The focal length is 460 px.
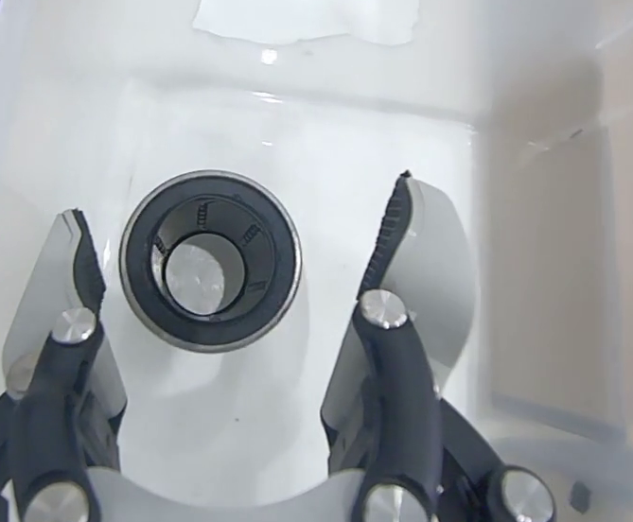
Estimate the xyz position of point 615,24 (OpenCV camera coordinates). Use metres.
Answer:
(0.099, -0.078, 0.151)

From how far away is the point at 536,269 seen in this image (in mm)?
191

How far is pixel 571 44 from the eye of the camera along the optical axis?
0.164 m

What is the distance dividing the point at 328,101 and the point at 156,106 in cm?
8.0

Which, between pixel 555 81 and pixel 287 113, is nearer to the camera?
pixel 555 81

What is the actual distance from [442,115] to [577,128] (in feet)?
0.206

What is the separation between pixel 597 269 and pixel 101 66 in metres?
0.209

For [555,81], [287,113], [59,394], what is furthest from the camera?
[287,113]

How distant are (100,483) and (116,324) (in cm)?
12.8

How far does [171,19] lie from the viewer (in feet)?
0.506

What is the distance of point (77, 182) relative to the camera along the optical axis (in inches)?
6.95

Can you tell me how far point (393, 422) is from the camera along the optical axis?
7.5 cm

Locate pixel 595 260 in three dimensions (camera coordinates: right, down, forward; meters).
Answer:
(0.093, 0.000, 0.164)

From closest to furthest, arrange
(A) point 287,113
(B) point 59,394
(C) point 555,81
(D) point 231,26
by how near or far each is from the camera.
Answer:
1. (B) point 59,394
2. (D) point 231,26
3. (C) point 555,81
4. (A) point 287,113

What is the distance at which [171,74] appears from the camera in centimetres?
18.8

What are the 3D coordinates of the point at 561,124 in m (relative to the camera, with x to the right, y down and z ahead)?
(0.094, -0.053, 0.181)

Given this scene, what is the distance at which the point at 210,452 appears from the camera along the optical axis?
185mm

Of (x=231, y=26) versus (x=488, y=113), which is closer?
(x=231, y=26)

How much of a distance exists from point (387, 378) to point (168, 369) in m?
0.127

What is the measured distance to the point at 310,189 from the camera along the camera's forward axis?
0.204 meters

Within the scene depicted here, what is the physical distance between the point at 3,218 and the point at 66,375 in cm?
4.4

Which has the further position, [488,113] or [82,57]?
[488,113]

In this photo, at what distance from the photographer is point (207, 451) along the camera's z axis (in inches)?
7.27
